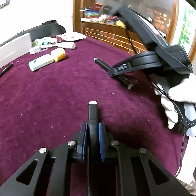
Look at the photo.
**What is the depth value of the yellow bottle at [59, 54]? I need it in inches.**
9.5 in

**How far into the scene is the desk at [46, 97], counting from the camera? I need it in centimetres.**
16.4 cm

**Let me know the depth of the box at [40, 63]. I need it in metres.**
0.221 m

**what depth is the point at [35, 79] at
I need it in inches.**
7.7 in

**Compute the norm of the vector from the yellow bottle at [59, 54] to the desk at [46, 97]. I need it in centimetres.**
15.6 cm

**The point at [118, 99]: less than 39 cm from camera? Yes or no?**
yes

